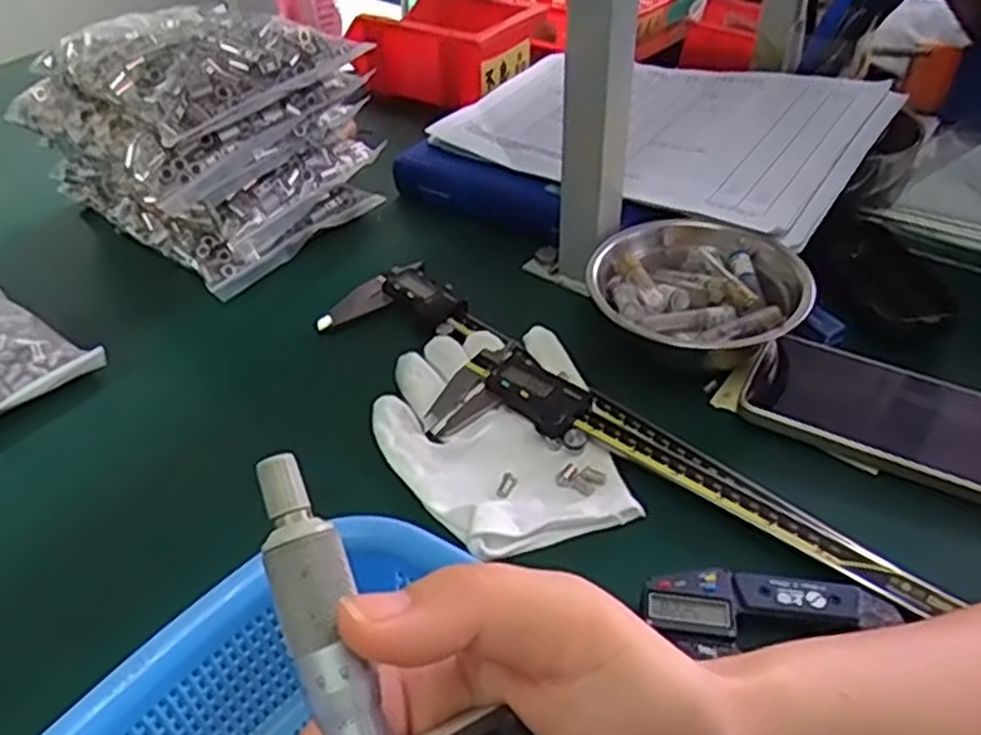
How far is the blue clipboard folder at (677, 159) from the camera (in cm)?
59.9
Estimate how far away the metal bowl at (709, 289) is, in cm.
47.8
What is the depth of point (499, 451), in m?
0.423
